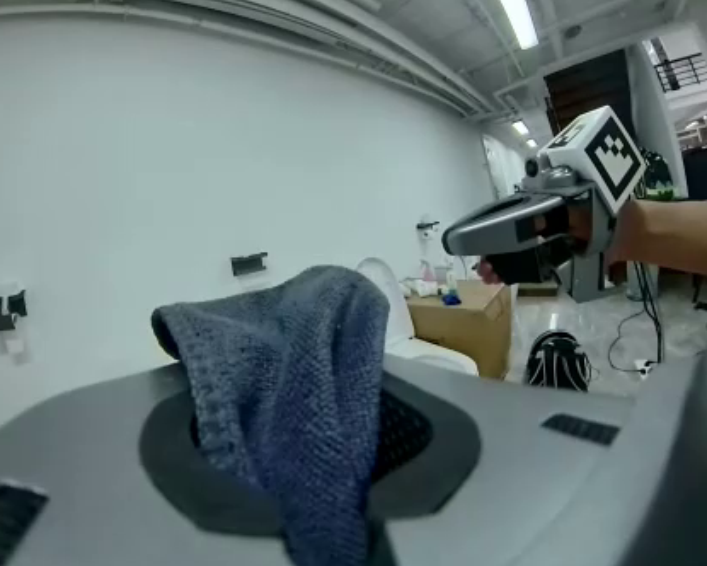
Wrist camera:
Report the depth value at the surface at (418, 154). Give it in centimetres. ~240.7 cm
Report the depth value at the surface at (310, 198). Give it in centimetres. ~147.7 cm
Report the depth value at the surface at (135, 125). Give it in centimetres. ~74.1 cm
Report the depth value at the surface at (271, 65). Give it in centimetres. ~120.1 cm
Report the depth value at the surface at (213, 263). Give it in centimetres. ~109.4 cm
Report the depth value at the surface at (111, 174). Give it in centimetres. ~71.5 cm
